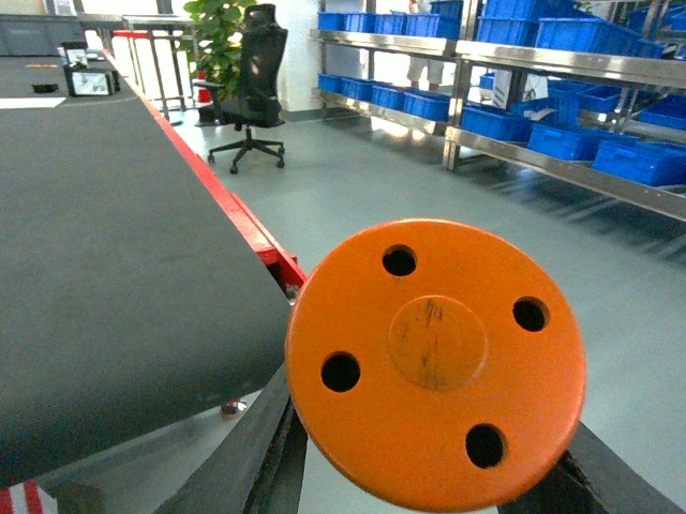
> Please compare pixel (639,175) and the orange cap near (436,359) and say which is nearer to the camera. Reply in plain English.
The orange cap near (436,359) is closer.
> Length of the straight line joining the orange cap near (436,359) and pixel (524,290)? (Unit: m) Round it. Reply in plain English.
About 0.02m.
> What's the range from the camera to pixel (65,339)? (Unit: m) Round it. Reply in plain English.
0.42m.
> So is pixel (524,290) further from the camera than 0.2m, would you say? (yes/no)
No
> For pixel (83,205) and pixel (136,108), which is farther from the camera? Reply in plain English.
pixel (136,108)
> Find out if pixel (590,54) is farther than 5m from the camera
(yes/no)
No
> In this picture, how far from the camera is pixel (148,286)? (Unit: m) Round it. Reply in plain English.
Close to 0.51m.
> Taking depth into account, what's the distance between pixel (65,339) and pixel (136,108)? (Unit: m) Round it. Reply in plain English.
About 1.13m.
